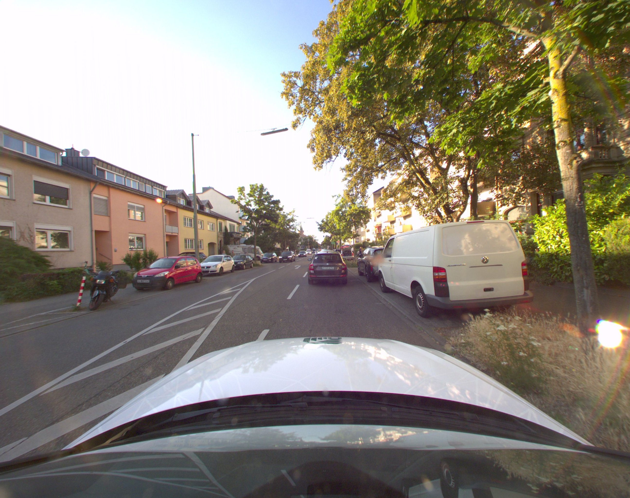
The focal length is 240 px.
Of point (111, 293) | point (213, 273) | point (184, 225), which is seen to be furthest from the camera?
point (184, 225)

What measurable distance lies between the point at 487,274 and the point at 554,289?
4.14 metres

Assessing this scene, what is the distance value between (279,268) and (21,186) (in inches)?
678

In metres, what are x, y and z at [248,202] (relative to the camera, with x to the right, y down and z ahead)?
(-7.90, -4.99, 26.38)

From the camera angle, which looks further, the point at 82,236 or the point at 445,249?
the point at 82,236

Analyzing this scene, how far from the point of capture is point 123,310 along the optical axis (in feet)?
23.6

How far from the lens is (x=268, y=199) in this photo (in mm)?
25734

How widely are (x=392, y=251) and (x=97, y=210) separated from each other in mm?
24844

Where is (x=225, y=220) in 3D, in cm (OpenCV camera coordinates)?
(-1775, -502, 4472)

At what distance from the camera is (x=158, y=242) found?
26618mm

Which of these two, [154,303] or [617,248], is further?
[154,303]

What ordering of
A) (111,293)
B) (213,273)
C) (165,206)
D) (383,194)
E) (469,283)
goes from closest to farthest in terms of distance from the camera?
1. (469,283)
2. (111,293)
3. (383,194)
4. (213,273)
5. (165,206)

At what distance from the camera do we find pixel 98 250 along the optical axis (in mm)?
20758

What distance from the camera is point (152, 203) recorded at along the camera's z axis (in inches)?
1019

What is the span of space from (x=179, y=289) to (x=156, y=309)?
4678 millimetres

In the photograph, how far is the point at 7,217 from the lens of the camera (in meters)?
14.0

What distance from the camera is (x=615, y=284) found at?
19.3ft

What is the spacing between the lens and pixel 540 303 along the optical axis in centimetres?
535

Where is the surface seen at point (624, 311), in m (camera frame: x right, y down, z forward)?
(5.76, 1.20, 4.46)

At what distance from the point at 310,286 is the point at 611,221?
28.8 feet

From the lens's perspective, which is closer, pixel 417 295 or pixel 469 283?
pixel 469 283

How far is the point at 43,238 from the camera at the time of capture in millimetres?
18967

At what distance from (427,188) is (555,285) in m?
5.96
